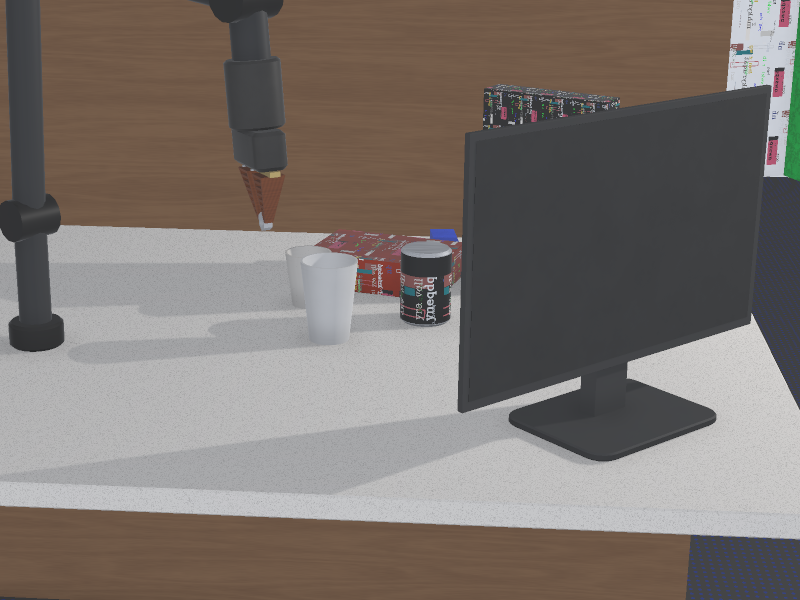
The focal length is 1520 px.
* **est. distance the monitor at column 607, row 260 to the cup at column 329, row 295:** 0.46 meters
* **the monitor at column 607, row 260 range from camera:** 1.78 meters
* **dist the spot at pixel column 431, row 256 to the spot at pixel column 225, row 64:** 0.58 meters
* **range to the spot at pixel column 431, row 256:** 2.16 meters
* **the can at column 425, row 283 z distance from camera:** 2.17 meters
